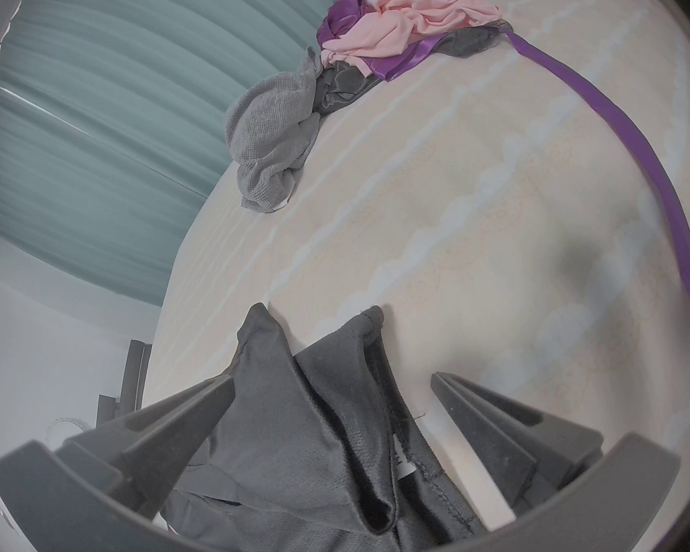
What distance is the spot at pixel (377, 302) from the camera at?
About 12.7cm from the camera.

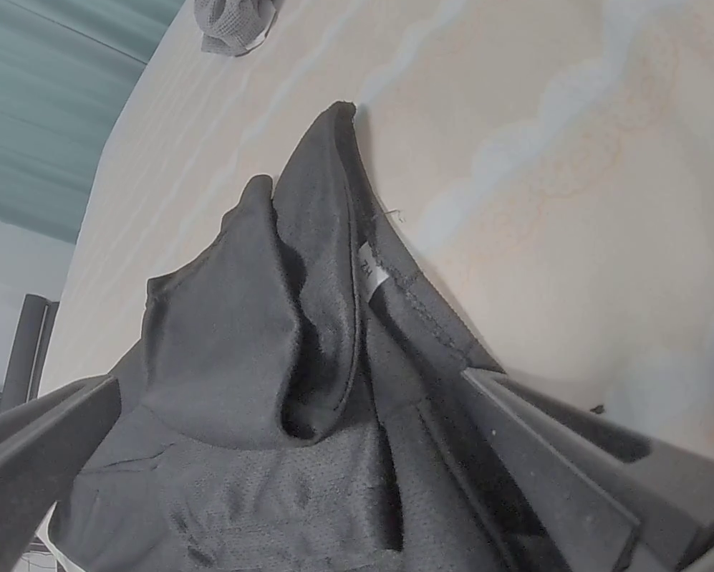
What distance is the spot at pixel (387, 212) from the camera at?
About 14.2cm from the camera.

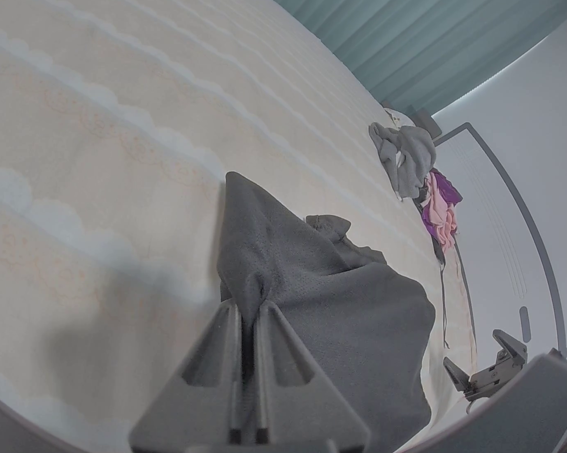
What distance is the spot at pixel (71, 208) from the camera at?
About 6.6cm from the camera.

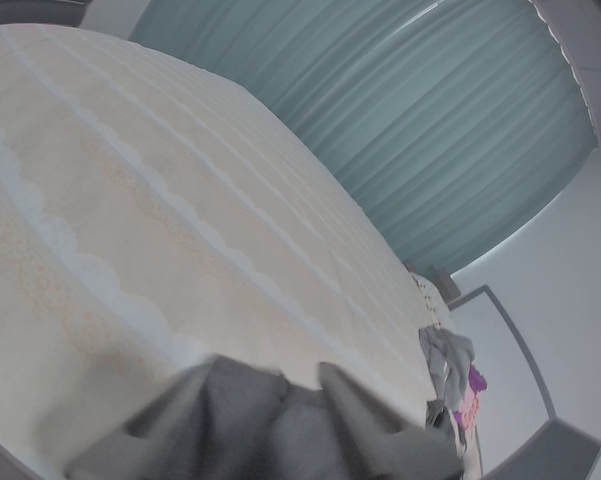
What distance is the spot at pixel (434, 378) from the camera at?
About 39.4cm from the camera.

